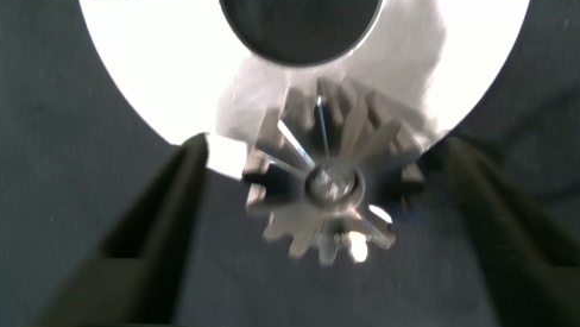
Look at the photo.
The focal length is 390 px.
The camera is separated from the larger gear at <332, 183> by 11 centimetres.
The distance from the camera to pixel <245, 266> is 17 centimetres.
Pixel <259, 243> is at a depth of 17 centimetres.
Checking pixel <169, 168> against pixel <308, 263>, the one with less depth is pixel <169, 168>.
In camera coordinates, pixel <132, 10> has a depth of 13 centimetres.
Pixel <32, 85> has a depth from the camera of 14 centimetres.
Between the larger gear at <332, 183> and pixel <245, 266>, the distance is 8 centimetres.
